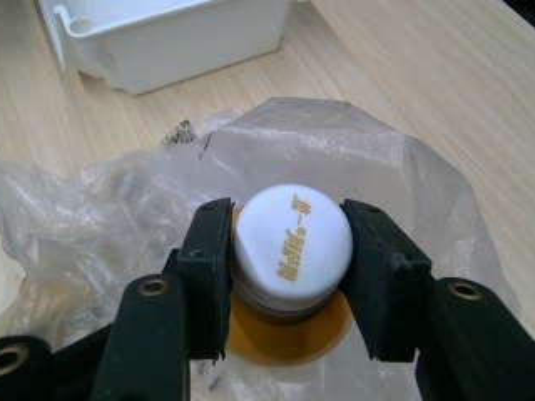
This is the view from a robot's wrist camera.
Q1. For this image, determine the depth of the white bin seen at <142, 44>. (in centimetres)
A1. Roughly 26.6 cm

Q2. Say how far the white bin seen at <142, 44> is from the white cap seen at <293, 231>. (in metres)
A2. Roughly 0.235 m

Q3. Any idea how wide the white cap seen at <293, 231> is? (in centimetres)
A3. Roughly 2.8 cm

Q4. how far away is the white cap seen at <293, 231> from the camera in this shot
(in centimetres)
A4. Roughly 8.6 cm

